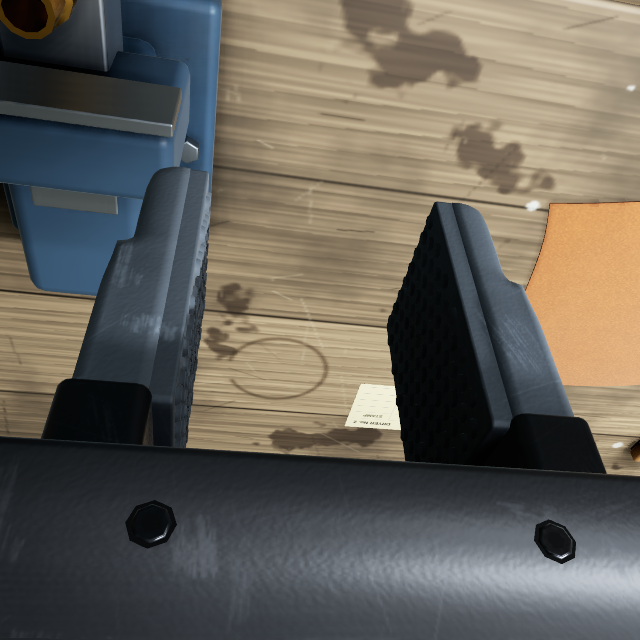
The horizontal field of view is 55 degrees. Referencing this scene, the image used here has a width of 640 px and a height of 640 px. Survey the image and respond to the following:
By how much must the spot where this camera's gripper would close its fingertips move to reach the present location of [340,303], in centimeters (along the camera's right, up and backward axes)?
(1.9, 0.0, -37.2)

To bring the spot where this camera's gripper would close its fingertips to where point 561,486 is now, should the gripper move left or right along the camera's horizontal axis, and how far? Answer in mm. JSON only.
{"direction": "right", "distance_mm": 31}

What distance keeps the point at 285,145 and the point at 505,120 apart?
140 millimetres

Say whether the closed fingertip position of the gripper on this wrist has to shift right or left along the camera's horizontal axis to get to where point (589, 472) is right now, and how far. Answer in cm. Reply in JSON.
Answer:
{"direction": "right", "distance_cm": 3.8}

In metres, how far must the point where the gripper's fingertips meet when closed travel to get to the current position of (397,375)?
0.032

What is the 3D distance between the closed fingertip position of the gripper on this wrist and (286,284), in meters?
0.355

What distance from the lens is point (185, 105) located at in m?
0.278

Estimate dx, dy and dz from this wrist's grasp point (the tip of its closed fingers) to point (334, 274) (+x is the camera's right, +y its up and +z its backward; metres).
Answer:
(0.014, 0.022, -0.347)

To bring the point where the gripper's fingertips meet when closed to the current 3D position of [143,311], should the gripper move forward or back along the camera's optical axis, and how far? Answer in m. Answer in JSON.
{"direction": "back", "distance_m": 0.044}

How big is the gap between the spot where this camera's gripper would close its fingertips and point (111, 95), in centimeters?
15.7

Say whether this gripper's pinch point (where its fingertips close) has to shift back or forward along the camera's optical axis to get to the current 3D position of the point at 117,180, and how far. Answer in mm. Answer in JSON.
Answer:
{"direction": "forward", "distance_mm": 123}

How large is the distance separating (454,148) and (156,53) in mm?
191

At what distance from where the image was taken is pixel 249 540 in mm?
61

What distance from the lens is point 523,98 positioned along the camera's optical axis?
1.222 feet

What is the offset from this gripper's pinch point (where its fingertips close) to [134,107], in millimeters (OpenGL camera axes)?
(-70, 70, -108)

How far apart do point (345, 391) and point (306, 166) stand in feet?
0.851

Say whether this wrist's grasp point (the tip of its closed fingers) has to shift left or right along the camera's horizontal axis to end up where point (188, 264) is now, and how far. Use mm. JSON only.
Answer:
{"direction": "left", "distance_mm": 18}

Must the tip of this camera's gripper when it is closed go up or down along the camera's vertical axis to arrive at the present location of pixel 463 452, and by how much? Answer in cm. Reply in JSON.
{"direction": "down", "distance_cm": 3.4}

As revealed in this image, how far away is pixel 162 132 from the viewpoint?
0.781ft

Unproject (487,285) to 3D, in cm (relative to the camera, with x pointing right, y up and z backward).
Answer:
(2.9, 0.6, -10.4)
